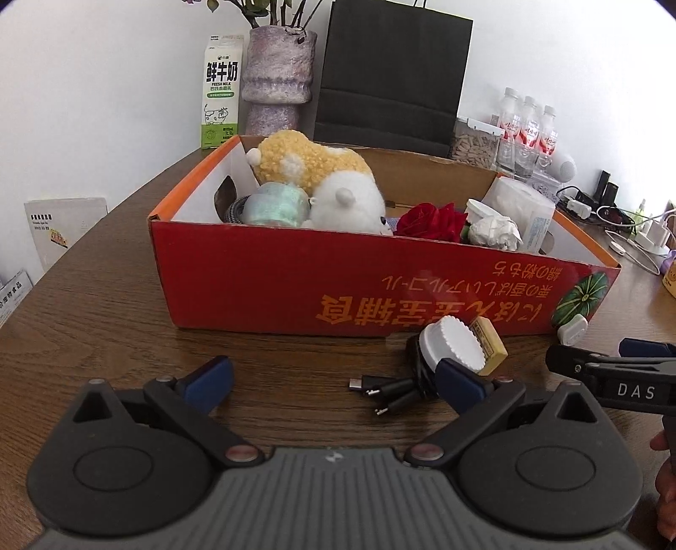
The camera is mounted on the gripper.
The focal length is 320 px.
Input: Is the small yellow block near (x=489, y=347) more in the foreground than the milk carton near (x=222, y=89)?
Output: Yes.
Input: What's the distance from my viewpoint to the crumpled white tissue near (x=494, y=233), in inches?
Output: It's roughly 8.1 inches from the lens.
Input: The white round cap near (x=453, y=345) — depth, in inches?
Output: The white round cap near (x=453, y=345) sits about 6.0 inches away.
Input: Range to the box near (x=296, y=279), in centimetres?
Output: 15.2 centimetres or so.
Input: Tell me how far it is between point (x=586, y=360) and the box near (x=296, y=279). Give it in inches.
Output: Straight line: 6.7 inches.
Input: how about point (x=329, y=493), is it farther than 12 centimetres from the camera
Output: No.
